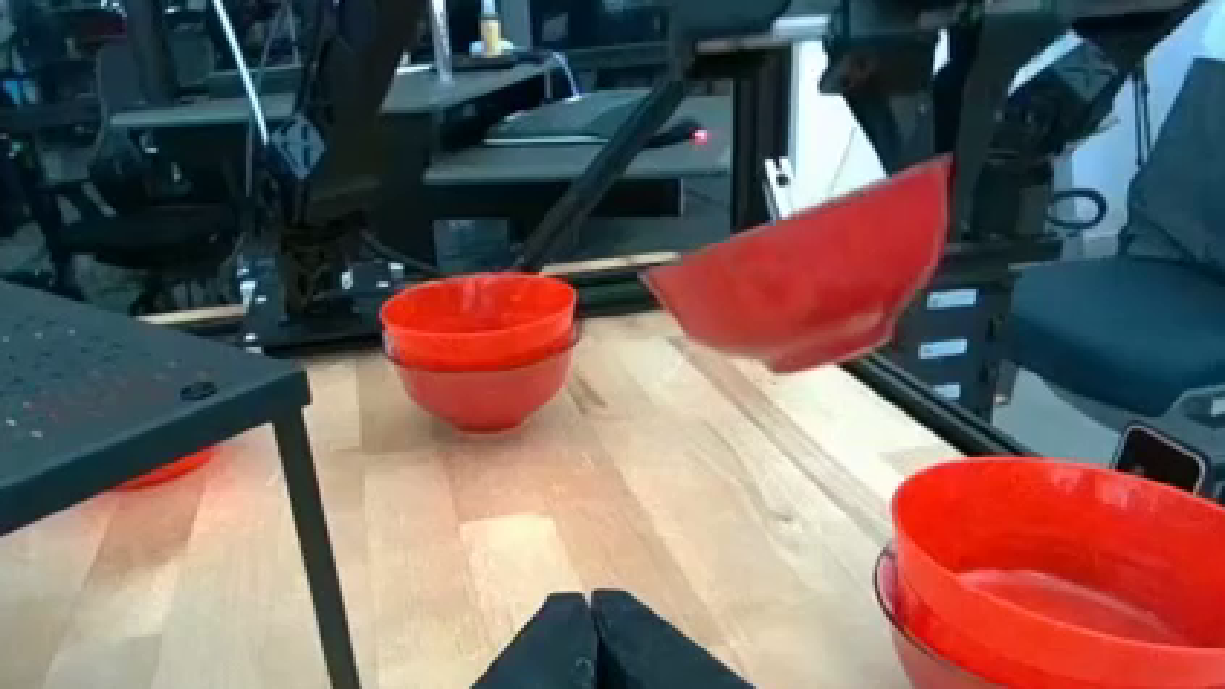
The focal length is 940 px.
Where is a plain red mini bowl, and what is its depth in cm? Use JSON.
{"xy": [792, 293], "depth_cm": 34.0}
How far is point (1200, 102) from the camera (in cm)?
176.7
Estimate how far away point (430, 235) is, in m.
1.127
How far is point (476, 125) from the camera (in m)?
1.255
